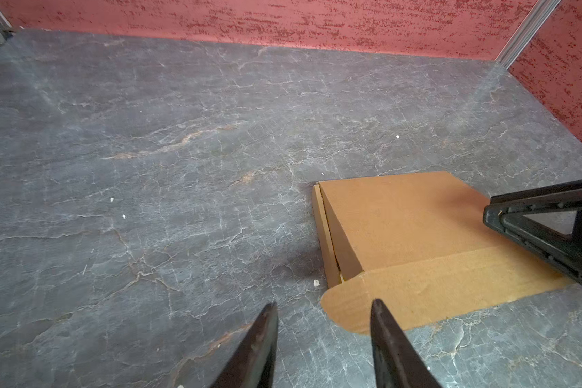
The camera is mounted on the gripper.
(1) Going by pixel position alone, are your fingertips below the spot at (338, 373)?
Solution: no
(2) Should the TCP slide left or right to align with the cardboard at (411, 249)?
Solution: right
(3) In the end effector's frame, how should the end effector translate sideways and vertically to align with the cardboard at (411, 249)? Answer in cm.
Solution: right by 7.5 cm, down by 4.5 cm
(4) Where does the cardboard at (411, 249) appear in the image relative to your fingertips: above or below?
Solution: above
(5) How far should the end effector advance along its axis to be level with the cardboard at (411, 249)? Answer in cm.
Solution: 8.5 cm
